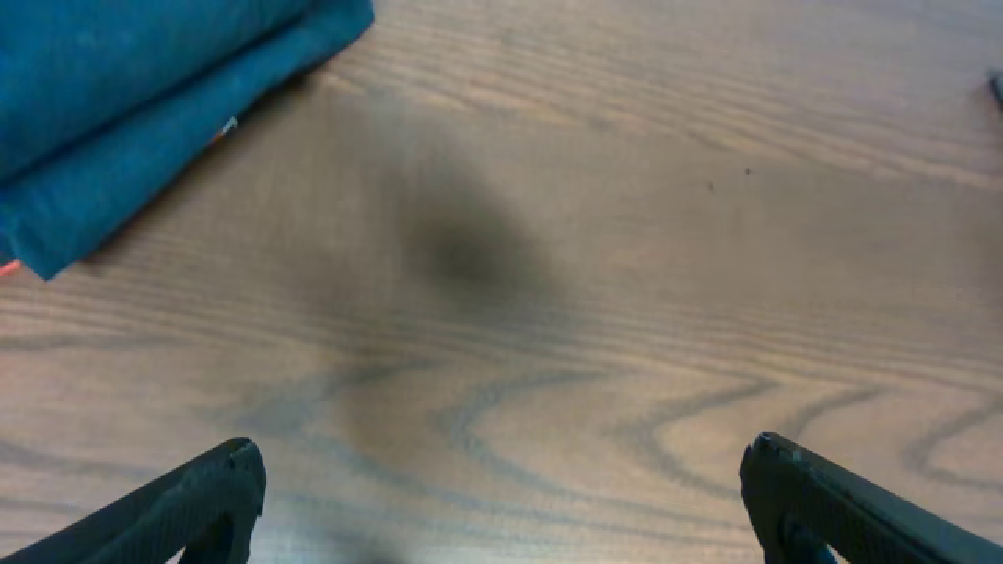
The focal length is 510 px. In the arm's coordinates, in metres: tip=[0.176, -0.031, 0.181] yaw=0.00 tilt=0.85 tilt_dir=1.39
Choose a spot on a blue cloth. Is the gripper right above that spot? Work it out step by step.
Blue cloth: at (71, 196)
Going straight down, the gripper lands at: (428, 474)
Error right in the picture ≈ -0.173 m
Error up in the picture ≈ 0.114 m
Picture right, in the arm's axes = (cos(yaw), sin(yaw)) = (cos(0.00), sin(0.00)) = (1.000, 0.000)
Picture up, in the arm's axes = (-sin(yaw), cos(yaw)) = (0.000, 1.000)
Move = error right × picture right + error up × picture up = -0.173 × (1.000, 0.000) + 0.114 × (0.000, 1.000) = (-0.173, 0.114) m
New position = tip + move = (0.176, -0.031) + (-0.173, 0.114) = (0.003, 0.083) m
Distance to move = √((-0.173)² + 0.114²) = 0.207 m
Lined up (within 0.02 m)? 0.207 ≥ 0.02, so no
